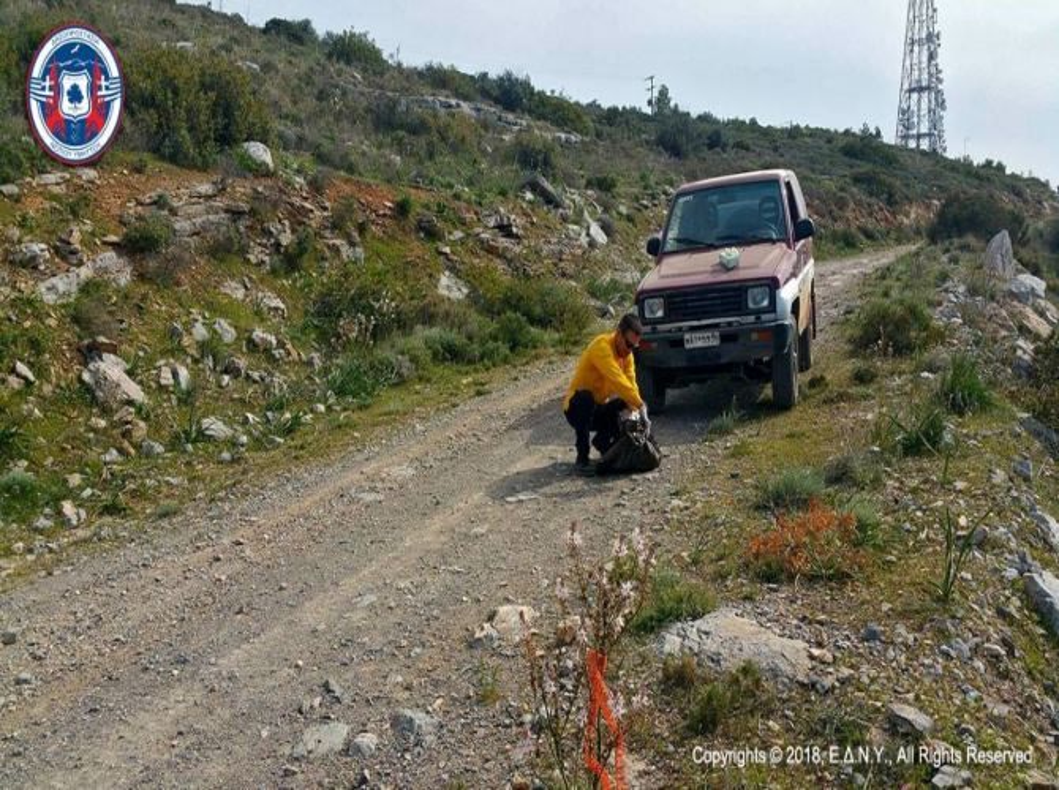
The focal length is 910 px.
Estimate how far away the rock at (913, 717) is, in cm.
389.3
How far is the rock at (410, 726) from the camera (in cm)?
432.8
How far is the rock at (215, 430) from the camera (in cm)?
991.4
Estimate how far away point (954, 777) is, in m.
3.62
